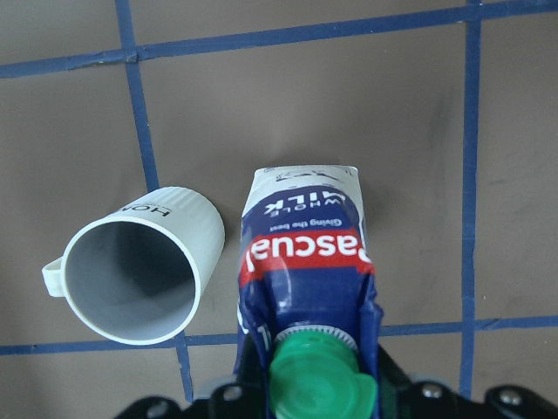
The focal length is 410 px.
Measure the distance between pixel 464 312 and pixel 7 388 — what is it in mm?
425

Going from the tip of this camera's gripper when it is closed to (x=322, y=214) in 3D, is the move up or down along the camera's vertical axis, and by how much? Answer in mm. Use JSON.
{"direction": "up", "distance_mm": 56}

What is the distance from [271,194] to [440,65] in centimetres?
17.7

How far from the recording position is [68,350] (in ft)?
1.207

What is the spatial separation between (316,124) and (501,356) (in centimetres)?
24.8

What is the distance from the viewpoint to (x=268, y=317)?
0.136m

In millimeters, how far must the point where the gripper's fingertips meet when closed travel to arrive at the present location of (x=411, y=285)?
192

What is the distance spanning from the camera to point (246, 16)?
0.282m

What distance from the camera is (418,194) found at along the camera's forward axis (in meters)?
0.307

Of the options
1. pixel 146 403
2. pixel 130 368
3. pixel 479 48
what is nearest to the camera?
pixel 146 403

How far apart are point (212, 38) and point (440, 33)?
0.158 meters

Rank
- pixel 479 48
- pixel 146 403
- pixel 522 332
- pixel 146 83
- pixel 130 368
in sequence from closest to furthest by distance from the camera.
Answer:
1. pixel 146 403
2. pixel 479 48
3. pixel 146 83
4. pixel 522 332
5. pixel 130 368

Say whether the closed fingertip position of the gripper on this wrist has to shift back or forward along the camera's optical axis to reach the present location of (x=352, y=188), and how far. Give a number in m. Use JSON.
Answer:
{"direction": "forward", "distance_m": 0.073}

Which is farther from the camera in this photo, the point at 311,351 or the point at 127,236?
the point at 127,236

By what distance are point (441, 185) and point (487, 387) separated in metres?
0.185

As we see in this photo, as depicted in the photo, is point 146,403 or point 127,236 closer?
point 146,403

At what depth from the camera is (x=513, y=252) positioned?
12.36 inches

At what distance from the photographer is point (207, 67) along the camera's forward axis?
0.293m

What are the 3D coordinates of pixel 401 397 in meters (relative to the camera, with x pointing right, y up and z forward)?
(0.033, -0.052, 0.112)

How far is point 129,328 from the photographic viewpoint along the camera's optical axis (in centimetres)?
25.5

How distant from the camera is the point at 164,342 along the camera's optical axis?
359 mm

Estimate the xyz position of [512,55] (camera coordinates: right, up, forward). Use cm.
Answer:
(15.9, 10.6, 27.7)

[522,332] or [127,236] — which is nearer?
[127,236]

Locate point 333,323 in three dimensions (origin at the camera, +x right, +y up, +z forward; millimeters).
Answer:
(17, -37, 132)

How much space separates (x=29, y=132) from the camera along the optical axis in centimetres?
31.5

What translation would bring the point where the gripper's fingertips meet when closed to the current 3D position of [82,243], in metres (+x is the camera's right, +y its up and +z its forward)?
(-0.129, 0.037, 0.079)

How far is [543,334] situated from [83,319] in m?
0.348
